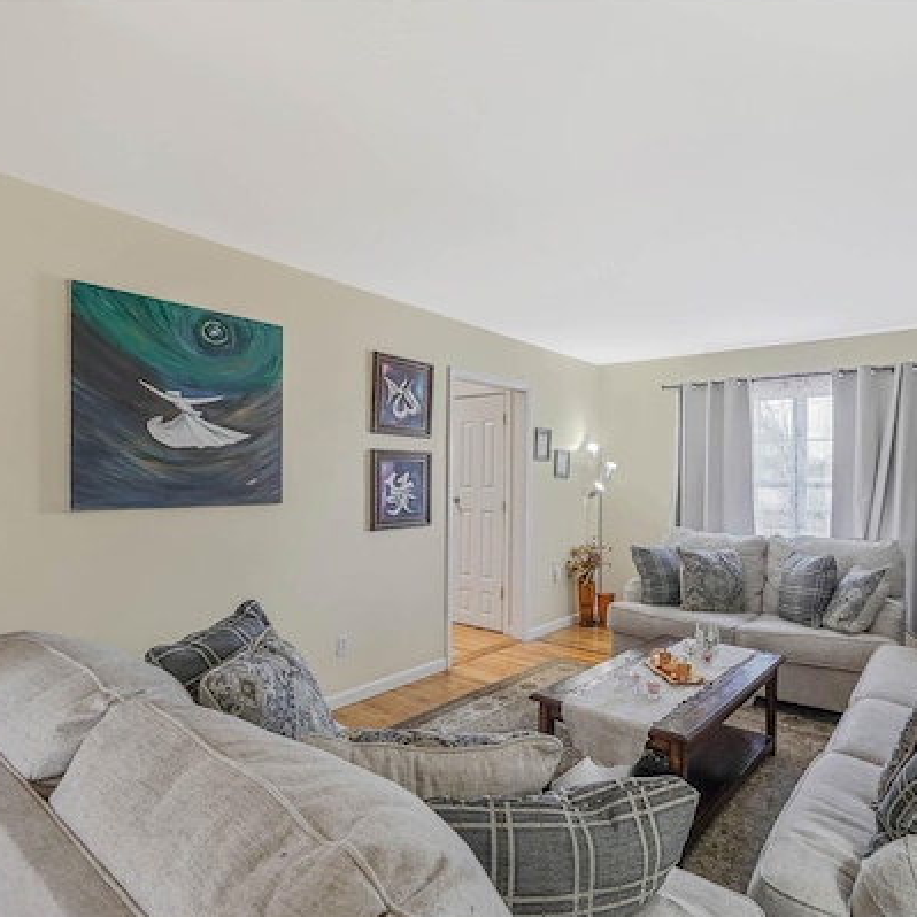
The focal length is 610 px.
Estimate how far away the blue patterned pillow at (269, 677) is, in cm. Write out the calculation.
Edges: (266, 630), (338, 734)
True size: about 26.8 cm
Size in pixels = sqrt((338 - 266)^2 + (734 - 630)^2) = 126 px
Distance from the camera = focal length * true size / size in pixels = 610 * 26.8 / 126 = 129.7 cm
